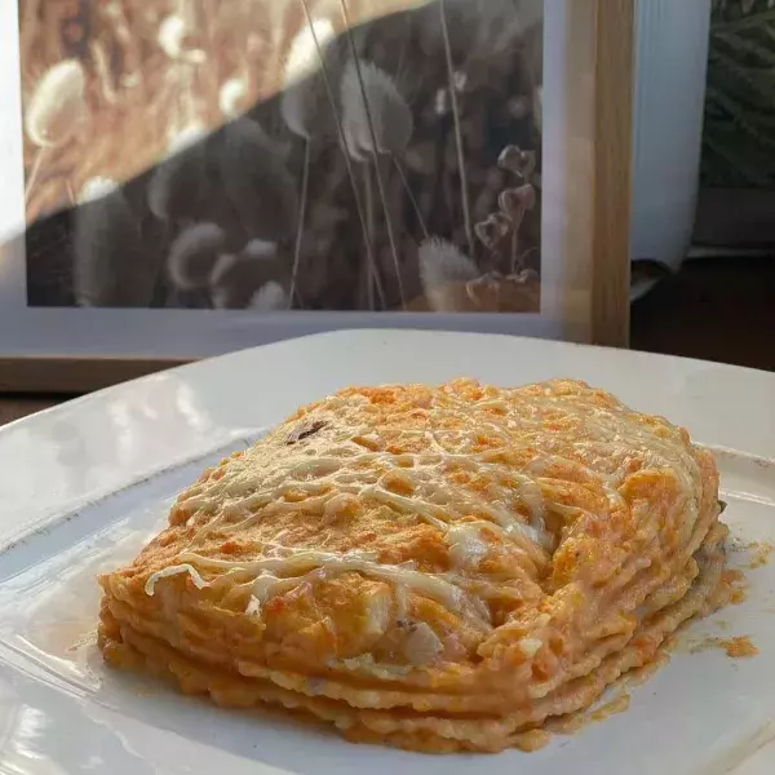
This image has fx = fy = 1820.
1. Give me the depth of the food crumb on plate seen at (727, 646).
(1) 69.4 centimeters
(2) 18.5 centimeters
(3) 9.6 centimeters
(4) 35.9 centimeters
4
